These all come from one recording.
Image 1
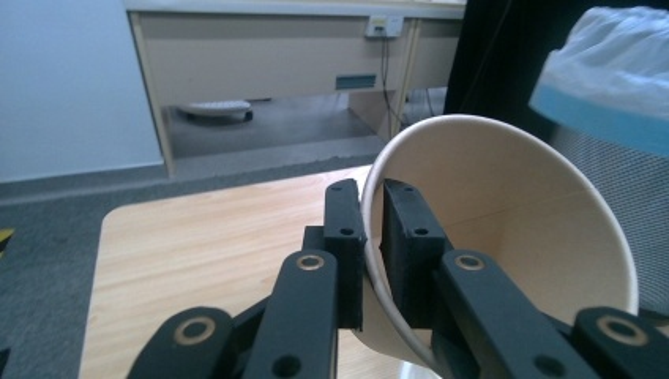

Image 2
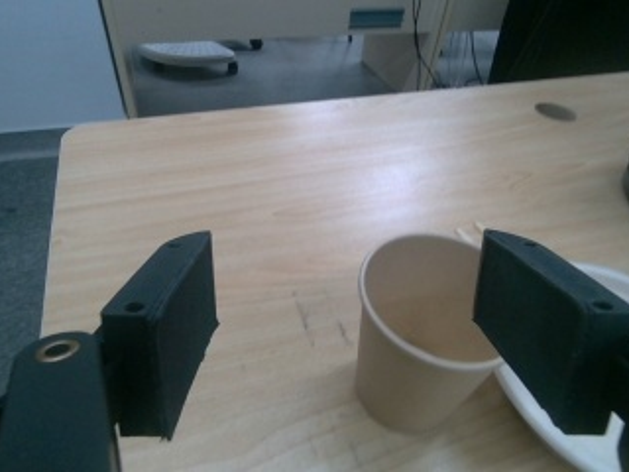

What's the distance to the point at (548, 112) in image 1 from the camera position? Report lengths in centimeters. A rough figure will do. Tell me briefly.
Looks like 31 cm.
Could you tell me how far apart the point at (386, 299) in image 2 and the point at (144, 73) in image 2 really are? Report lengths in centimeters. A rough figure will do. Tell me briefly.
Somewhere around 196 cm.
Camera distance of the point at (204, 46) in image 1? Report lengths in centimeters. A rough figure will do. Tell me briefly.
Estimated at 131 cm.
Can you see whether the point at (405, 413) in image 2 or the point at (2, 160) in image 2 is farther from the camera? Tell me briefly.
I think the point at (2, 160) in image 2.
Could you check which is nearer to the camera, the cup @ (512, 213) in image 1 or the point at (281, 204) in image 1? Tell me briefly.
Should be the cup @ (512, 213) in image 1.
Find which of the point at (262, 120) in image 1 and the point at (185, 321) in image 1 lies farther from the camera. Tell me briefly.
I think the point at (262, 120) in image 1.
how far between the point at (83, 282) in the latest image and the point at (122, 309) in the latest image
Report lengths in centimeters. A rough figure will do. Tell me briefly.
About 23 cm apart.
